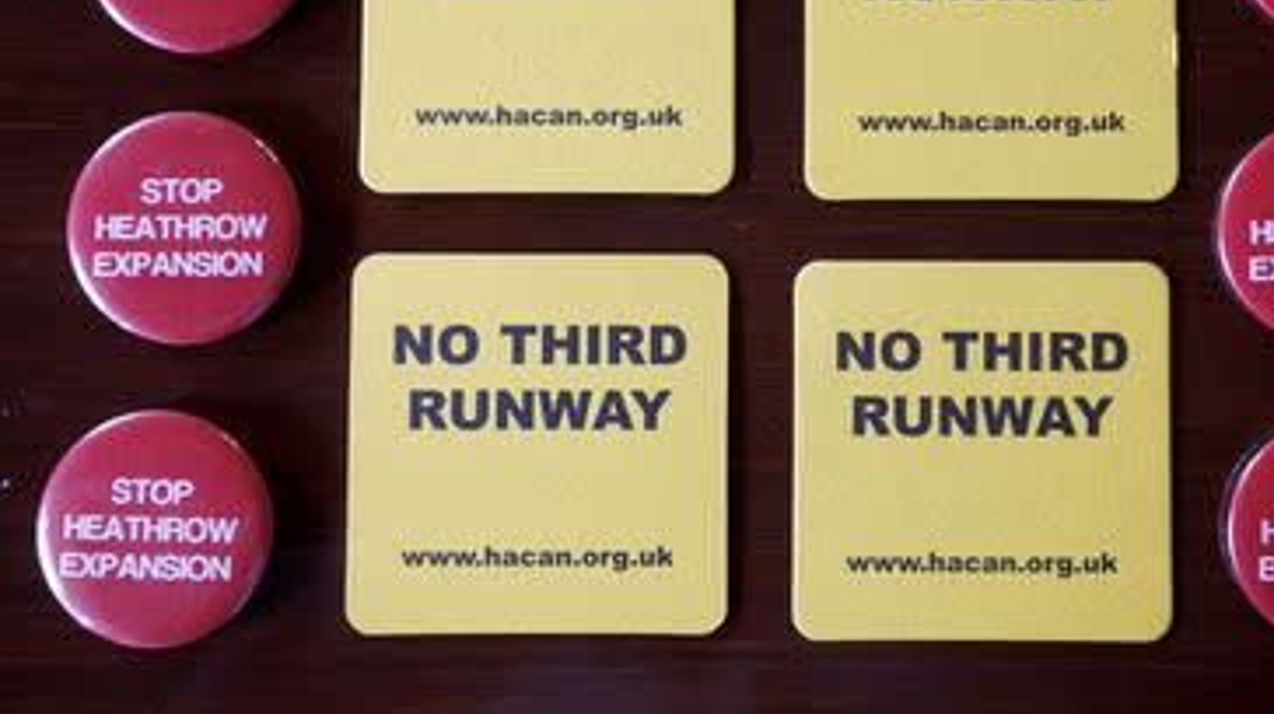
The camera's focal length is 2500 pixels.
Camera distance of the yellow square coaster near <537, 446> (centimetres)?
Close to 61.6 cm.
Camera distance of the spot at <113, 292> (centimetres)?
Close to 61.0 cm.
Camera distance of the spot at <1160, 351> (centimetres)?
Close to 61.7 cm.
Camera distance of the glossy red button badge near <155, 530> (centimetres)?
Close to 60.7 cm.
Camera distance of the spot at <1055, 92> (centimetres)?
Close to 62.0 cm.
Camera distance of the spot at <547, 124> (centimetres)?
Close to 62.0 cm.
